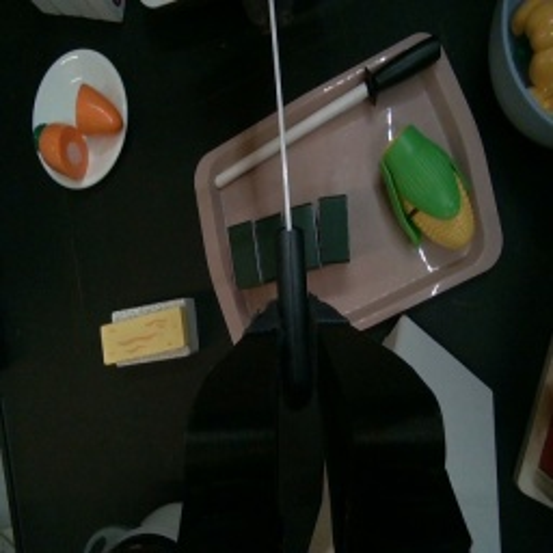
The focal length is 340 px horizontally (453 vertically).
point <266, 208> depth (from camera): 28.5 cm
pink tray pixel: <456, 135>
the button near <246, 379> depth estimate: no button in view
